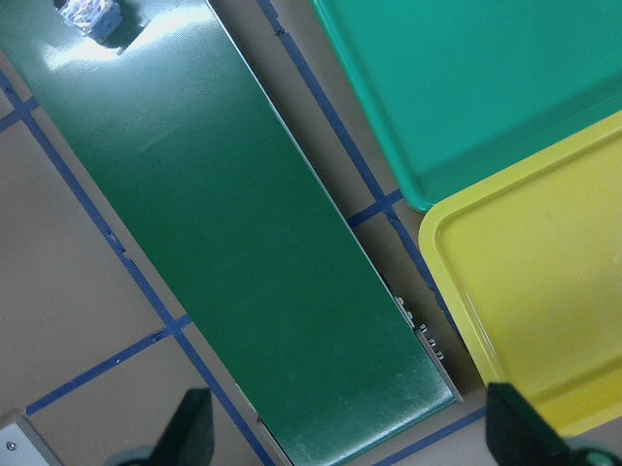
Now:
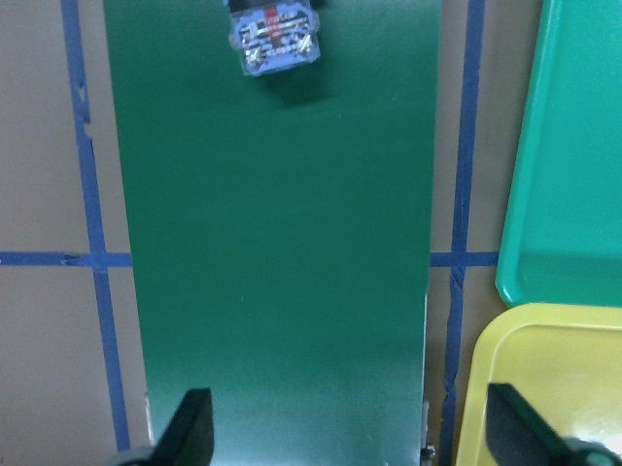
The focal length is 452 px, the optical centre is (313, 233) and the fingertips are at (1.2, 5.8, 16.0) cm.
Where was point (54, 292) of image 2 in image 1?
[159, 362]
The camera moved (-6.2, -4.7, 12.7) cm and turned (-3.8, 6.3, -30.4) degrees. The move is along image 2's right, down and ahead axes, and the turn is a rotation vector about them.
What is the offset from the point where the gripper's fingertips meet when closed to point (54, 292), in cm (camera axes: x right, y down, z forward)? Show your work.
In image 1: (159, 362)
Lens distortion: small
Corrected for the turn = (159, 362) rotated by (3.8, -6.3, 30.4) degrees = (66, 225)
Parallax in y = 225 - 292 = -67 px
Pixels from centre = 225 - 233 = -8 px
Depth = (focal length * move down - pixels from centre * move ahead) / parallax = (452 * (-4.7) - (-8) * 12.7) / (-67) = (-2124.4 - (-101.6)) / (-67) = -2022.8 / (-67) = 30.2 cm
Right of the camera = (x - centre x) * depth / focal length = (54 - 313) * 30.2 / 452 = -17.3 cm
Down from the camera = (y - centre y) * depth / focal length = (292 - 233) * 30.2 / 452 = 3.9 cm
From the fingertips = (right, down, depth) - fingertips = (-17.3, 3.9, 30.2) - (1.2, 5.8, 16.0) = (-18.5, -1.9, 14.2) cm
Between the fingers? no
